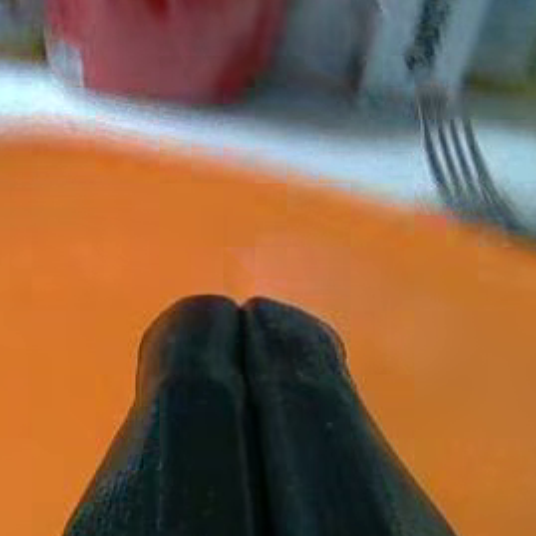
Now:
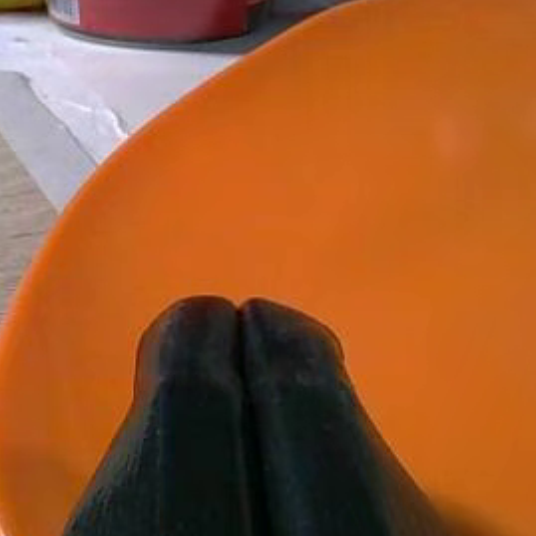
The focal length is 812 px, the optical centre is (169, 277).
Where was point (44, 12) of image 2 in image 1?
[45, 61]
